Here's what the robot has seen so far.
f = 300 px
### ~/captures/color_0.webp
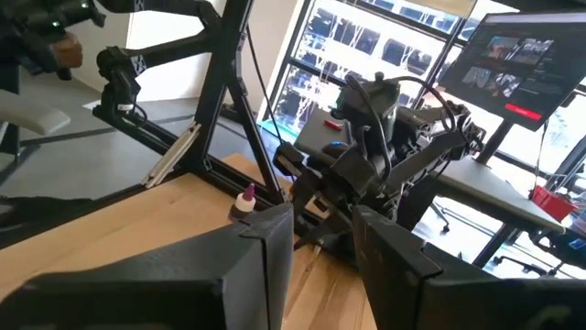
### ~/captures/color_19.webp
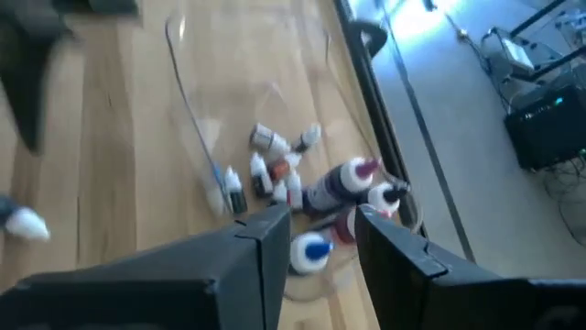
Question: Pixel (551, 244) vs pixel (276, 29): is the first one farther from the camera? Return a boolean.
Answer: True

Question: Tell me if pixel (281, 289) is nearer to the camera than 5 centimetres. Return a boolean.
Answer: False

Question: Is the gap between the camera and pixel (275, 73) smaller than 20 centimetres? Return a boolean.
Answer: False

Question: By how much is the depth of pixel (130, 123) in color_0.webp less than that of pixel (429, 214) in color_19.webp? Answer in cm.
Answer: 94.3

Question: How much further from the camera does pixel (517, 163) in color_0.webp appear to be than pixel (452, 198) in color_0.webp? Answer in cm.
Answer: 205.0

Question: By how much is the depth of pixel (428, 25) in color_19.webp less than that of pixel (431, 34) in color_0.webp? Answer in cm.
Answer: 63.5

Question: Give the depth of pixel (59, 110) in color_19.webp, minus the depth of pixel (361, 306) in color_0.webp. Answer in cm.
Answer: -19.5

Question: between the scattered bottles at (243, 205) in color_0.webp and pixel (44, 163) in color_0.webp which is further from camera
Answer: pixel (44, 163) in color_0.webp

